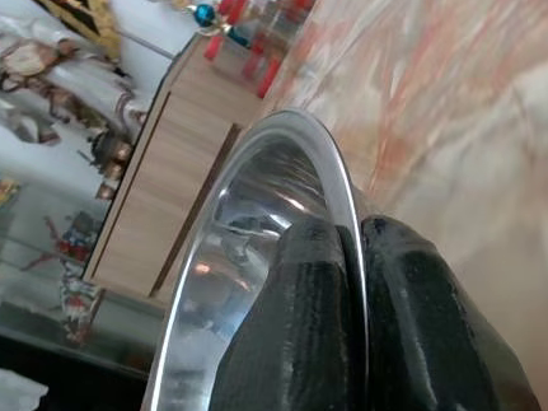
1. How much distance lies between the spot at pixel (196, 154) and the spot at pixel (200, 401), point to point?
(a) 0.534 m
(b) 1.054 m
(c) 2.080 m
b
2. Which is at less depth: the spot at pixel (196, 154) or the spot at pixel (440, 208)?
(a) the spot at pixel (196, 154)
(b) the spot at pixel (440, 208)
b
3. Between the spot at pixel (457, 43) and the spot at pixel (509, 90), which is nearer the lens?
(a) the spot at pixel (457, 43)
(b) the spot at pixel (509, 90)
b
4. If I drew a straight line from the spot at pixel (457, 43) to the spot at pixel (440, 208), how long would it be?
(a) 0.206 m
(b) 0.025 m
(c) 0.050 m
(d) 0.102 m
d
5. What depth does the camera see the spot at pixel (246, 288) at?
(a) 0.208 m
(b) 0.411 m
a
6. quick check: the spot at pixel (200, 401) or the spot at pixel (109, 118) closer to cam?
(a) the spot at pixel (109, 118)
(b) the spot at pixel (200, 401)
b
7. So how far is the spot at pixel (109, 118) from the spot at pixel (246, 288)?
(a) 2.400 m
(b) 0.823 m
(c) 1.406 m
c
